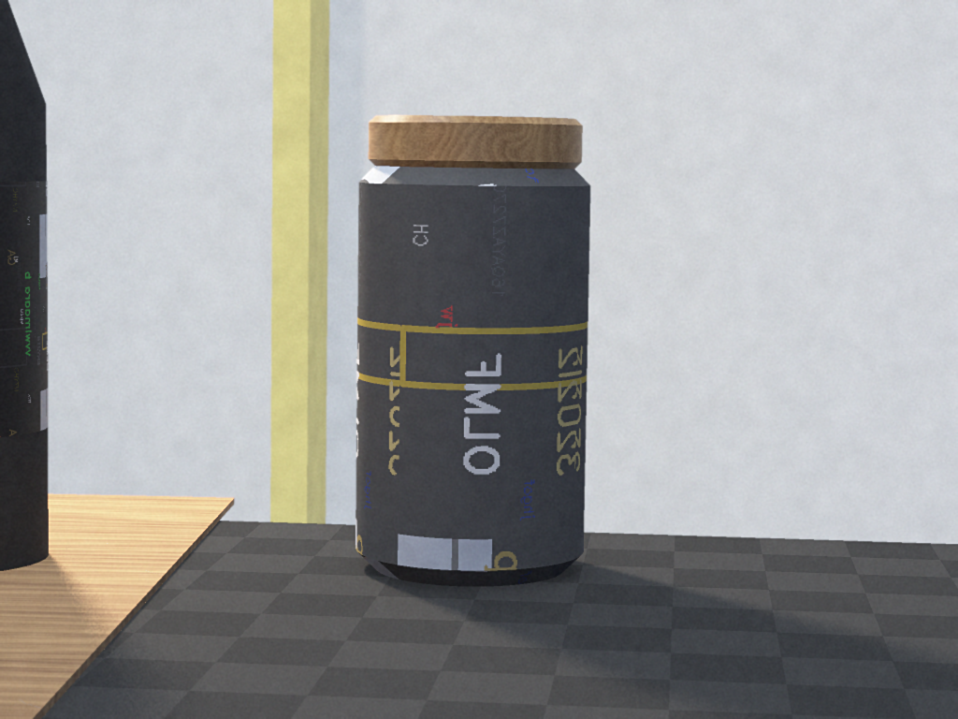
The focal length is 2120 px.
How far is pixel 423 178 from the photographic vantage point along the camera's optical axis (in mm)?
614

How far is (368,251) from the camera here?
0.630 metres

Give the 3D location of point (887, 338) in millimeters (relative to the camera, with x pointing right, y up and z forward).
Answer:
(706, 36, 3662)

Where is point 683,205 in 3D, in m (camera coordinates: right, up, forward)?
(0.363, 0.274, 3.764)

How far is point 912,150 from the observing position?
3.620m

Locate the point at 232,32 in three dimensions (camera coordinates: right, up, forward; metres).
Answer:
(-0.470, 0.623, 4.033)

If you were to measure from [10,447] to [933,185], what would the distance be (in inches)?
123.62

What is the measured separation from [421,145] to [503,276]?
45 mm

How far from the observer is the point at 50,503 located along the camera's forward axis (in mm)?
748

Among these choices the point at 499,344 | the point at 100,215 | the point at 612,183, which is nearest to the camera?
the point at 499,344

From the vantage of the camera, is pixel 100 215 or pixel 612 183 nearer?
pixel 612 183

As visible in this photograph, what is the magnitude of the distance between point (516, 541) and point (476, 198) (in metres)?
0.101

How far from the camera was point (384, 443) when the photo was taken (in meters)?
0.627

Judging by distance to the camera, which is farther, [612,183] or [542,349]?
[612,183]

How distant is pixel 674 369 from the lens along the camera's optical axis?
3.796 m

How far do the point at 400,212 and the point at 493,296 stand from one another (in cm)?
3.7

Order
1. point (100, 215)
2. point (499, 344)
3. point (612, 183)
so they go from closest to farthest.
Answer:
point (499, 344) → point (612, 183) → point (100, 215)

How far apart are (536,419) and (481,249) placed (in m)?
0.053

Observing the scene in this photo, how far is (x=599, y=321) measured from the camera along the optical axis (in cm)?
383.6

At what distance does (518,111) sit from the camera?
12.641 feet

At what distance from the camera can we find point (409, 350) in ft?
2.030

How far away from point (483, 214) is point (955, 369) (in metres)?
3.126
